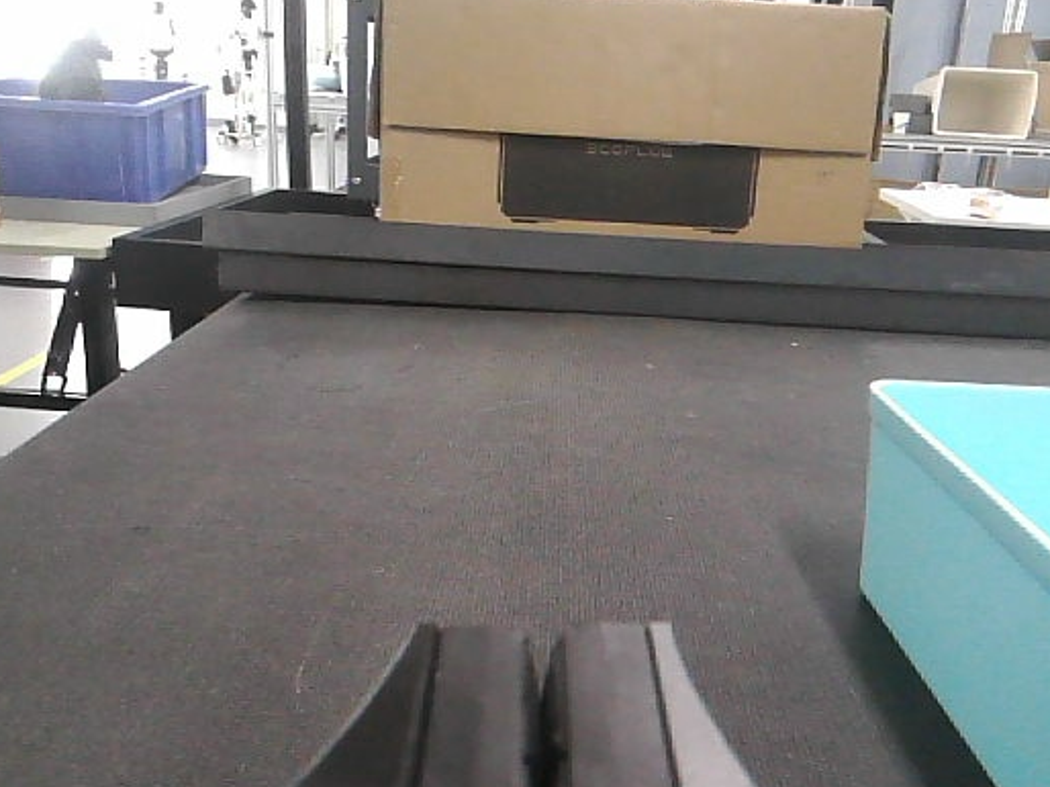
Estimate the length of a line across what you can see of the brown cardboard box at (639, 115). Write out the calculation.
Physical span ≈ 46.6 cm
Endpoints: (381, 100), (878, 130)
Span in pixels = sqrt((878 - 381)^2 + (130 - 100)^2) = 498 px
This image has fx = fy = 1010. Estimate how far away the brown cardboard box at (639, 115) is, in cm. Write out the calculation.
Depth = focal length * physical span / span in pixels = 1010 * 46.6 / 498 = 94.5 cm
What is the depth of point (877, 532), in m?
0.459
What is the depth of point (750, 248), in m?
0.949
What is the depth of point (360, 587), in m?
0.466
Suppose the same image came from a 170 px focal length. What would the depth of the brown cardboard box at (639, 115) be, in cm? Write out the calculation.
Depth = focal length * physical span / span in pixels = 170 * 46.6 / 498 = 15.9 cm
